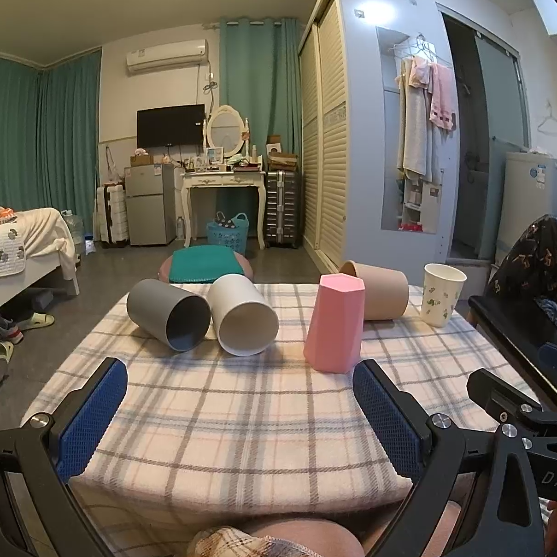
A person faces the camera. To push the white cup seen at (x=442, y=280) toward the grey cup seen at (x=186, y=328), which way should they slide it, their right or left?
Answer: right
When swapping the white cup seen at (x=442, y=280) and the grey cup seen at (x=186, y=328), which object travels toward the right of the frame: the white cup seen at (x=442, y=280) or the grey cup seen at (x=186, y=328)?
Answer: the grey cup
